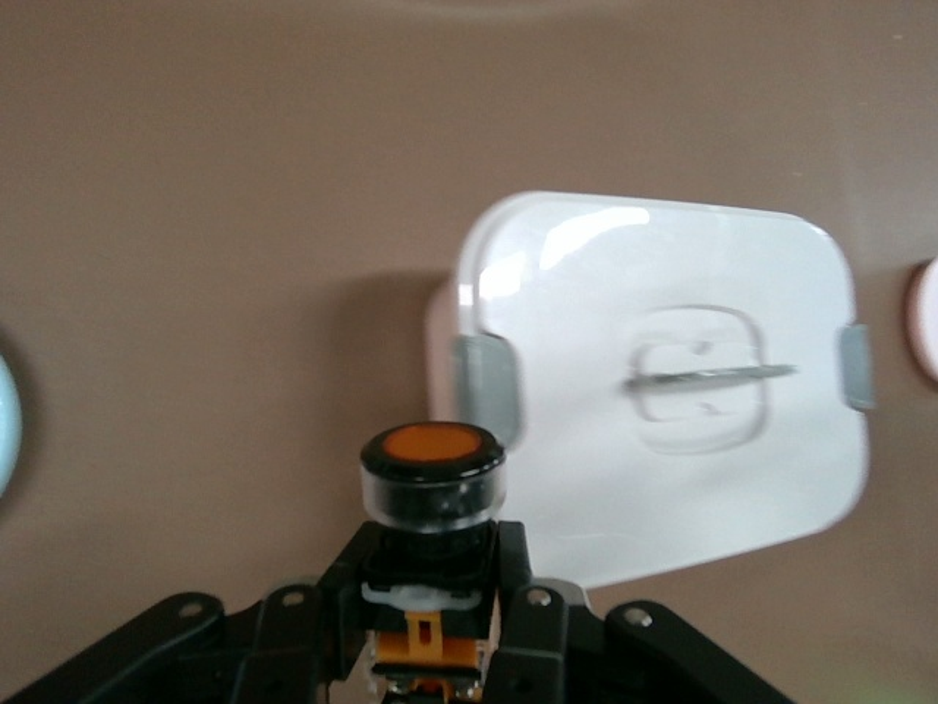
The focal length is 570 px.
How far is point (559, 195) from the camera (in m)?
0.34
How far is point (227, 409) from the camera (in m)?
0.40
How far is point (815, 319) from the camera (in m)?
0.42
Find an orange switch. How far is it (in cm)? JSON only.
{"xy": [433, 506], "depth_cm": 12.5}
